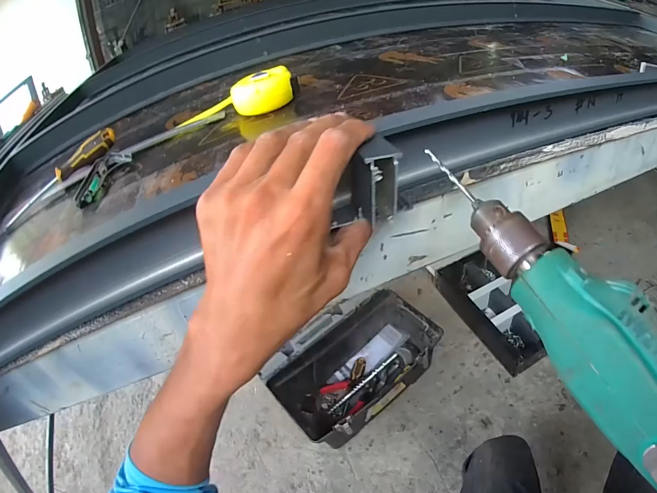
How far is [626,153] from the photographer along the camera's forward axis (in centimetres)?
31.0

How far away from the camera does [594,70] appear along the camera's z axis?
1.362 feet

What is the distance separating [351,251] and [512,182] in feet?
0.547

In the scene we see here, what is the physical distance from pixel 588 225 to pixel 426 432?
97.2cm

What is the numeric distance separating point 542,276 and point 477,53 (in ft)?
1.582

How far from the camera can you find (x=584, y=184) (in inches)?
12.60

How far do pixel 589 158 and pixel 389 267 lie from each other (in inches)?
9.03

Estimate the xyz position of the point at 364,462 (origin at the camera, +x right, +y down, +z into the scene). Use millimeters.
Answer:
(55, 525, 809)

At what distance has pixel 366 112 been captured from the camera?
1.205 ft

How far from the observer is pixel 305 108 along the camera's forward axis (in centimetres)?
40.8

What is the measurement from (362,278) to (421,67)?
323mm

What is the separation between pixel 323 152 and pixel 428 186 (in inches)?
4.31

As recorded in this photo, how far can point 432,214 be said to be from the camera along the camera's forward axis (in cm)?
28.7

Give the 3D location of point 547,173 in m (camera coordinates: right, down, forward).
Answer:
(0.195, -0.068, 0.293)

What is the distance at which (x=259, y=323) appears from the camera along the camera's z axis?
186mm

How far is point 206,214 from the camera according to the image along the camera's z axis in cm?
19.0

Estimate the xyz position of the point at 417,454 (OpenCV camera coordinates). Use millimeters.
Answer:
(183, 502, 785)

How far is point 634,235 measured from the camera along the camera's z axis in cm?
106.4
